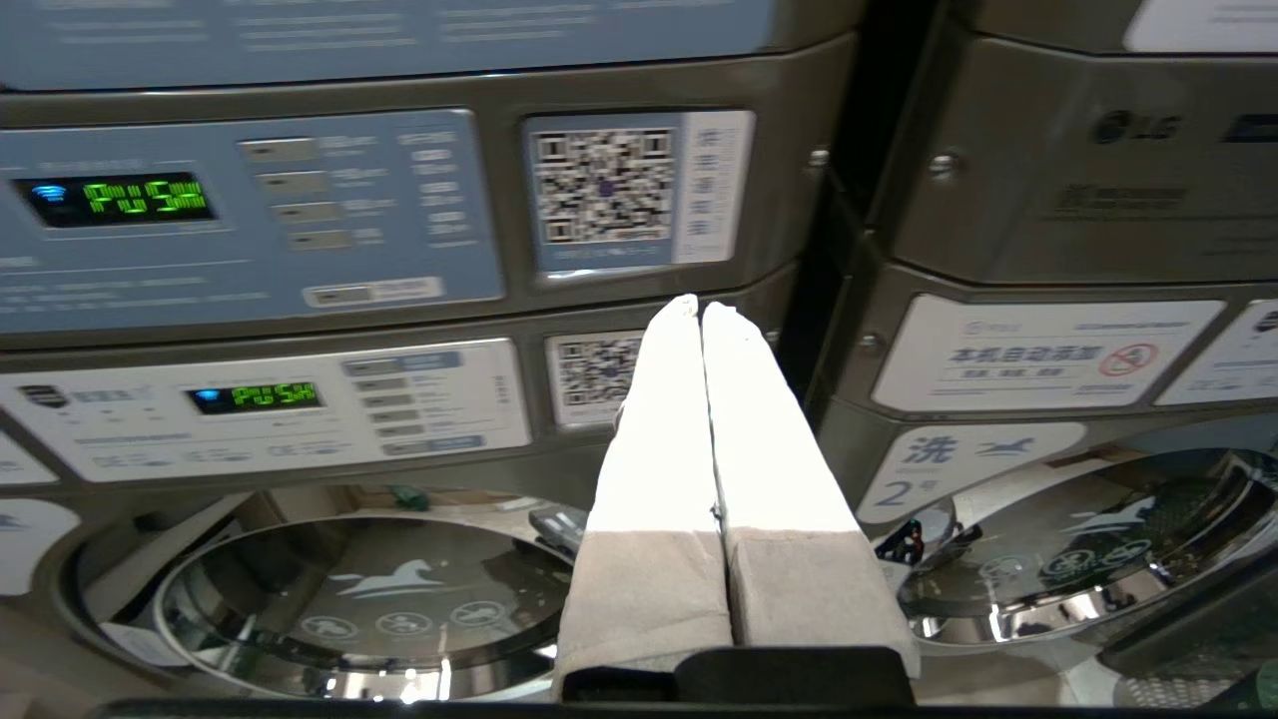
Query: Could you tell me whether the QR code sticker at (601, 168) would fit into a gap 10 centimetres wide? Reply YES or NO.
Result: YES
Query: Find the distance between the QR code sticker at (601, 168) and the camera. Don't use digits.
Result: Thirty centimetres
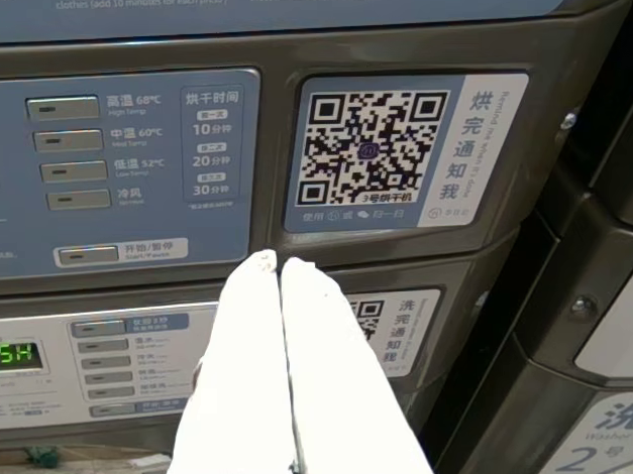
Query: Find the distance between the QR code sticker at (372, 127) and the camera. Don't use digits.
Result: Twenty-nine centimetres
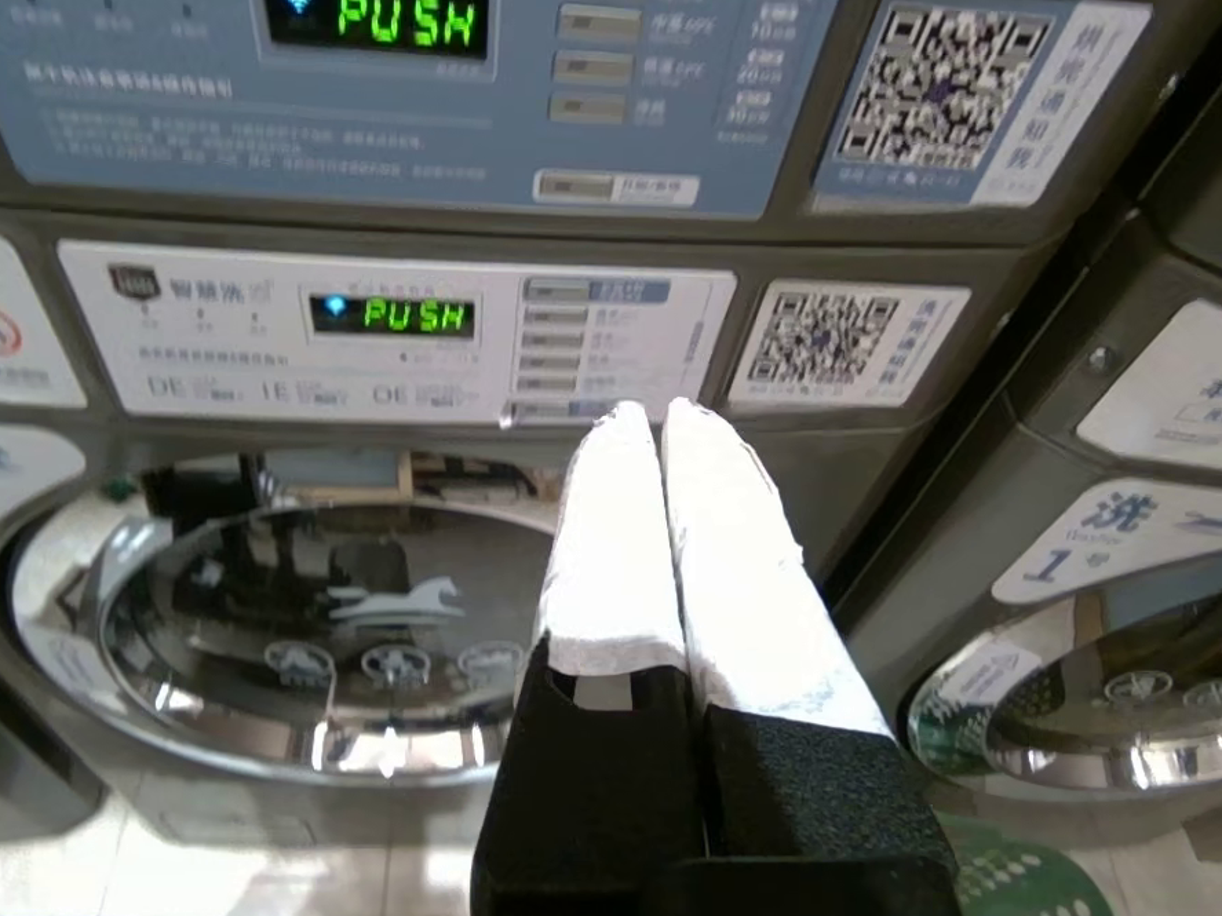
Query: Find the distance between the green laundry basket and the camera. Don't use digits.
Result: Ninety-nine centimetres
